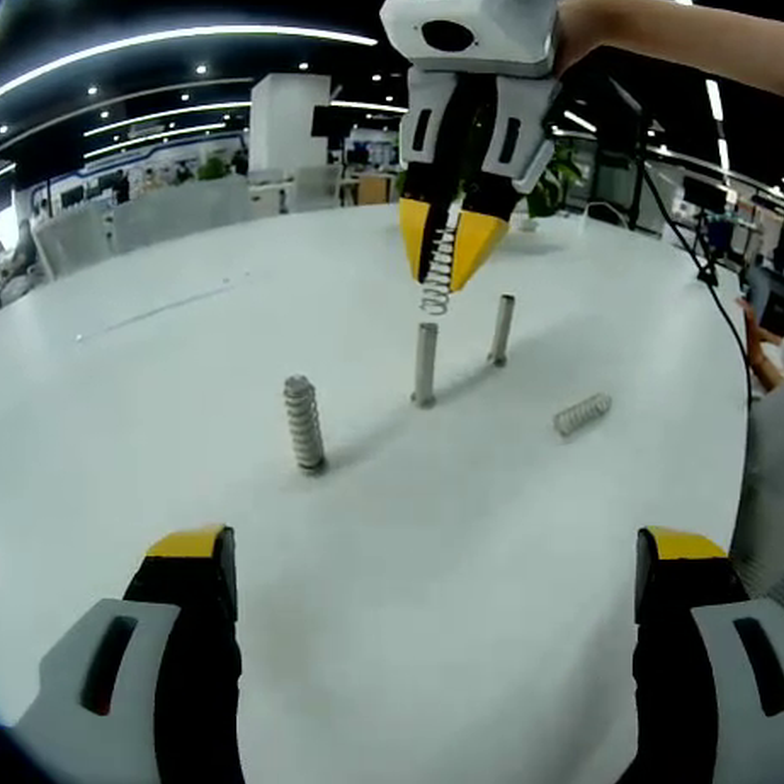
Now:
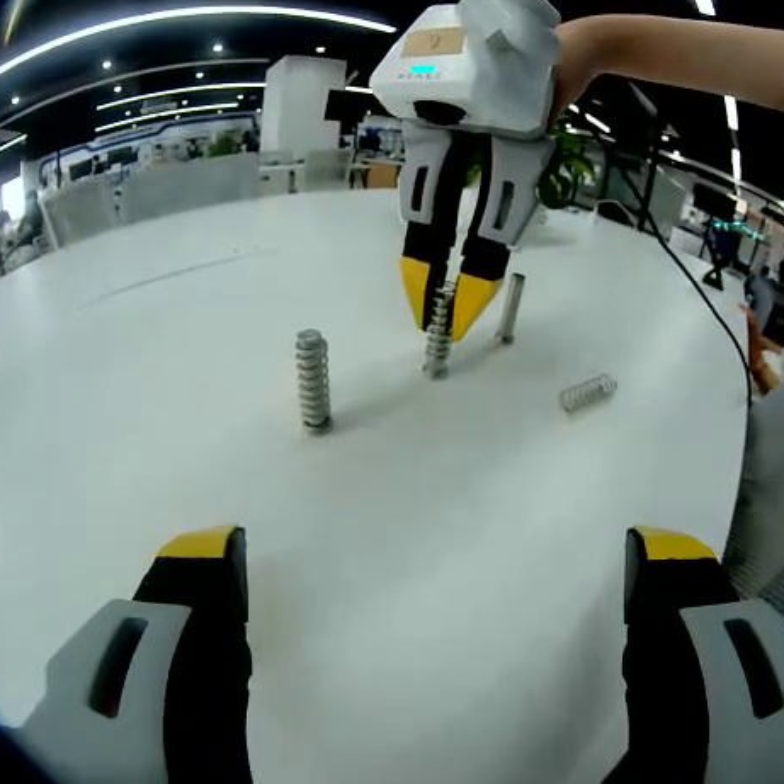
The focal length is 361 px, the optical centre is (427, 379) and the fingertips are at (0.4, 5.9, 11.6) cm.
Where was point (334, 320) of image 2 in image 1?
[325, 353]
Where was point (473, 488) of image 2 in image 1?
[468, 520]
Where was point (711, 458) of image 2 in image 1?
[713, 466]
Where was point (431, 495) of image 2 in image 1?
[425, 530]
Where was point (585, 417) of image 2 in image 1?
[581, 437]
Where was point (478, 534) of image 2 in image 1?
[475, 564]
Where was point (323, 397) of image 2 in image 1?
[316, 439]
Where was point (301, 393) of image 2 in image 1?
[293, 438]
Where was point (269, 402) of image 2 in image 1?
[264, 443]
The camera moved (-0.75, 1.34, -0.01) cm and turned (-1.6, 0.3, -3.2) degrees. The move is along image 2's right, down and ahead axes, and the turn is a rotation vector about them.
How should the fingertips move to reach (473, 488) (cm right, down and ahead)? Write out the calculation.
Same point in image 1: (468, 520)
Lens distortion: too large to triangulate
Depth ≈ 17.5 cm
Right of the camera ≈ 2.3 cm
Down from the camera ≈ 5.5 cm
Offset = (right, down, depth) − fingertips = (2.3, 5.5, 17.5) − (0.4, 5.9, 11.6) = (1.9, -0.4, 5.9) cm
Between the fingers? no
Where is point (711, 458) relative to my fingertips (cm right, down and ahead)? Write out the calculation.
Same point in image 1: (713, 466)
Lens distortion: too large to triangulate
Depth ≈ 20.6 cm
Right of the camera ≈ 21.6 cm
Down from the camera ≈ 6.0 cm
Offset = (right, down, depth) − fingertips = (21.6, 6.0, 20.6) − (0.4, 5.9, 11.6) = (21.2, 0.1, 9.0) cm
Between the fingers? no
